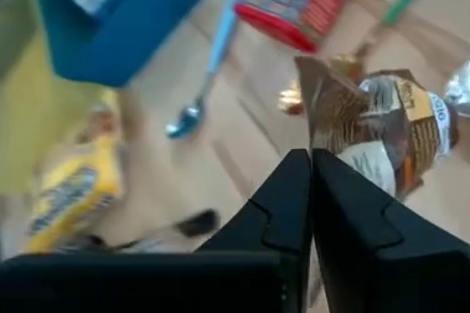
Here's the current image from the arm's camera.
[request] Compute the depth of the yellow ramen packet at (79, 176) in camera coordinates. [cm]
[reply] 36.0 cm
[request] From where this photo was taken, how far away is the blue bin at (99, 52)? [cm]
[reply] 38.8 cm
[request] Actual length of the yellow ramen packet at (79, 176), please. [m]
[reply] 0.132 m
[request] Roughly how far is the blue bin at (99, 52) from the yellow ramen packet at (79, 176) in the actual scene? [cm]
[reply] 11.8 cm
